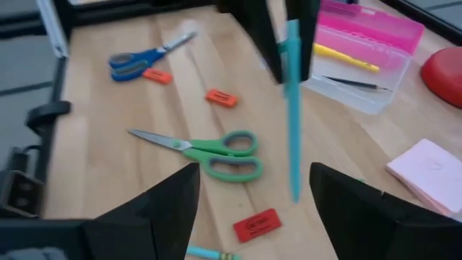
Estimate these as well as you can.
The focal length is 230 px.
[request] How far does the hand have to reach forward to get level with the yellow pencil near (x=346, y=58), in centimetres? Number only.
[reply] 33.0
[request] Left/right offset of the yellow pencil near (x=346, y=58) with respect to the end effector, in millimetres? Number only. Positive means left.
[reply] -190
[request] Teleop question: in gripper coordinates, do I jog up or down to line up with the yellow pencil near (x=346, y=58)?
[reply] up
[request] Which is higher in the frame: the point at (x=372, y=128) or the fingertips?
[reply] the point at (x=372, y=128)
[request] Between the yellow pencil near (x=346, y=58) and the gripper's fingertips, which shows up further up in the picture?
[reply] the yellow pencil near (x=346, y=58)
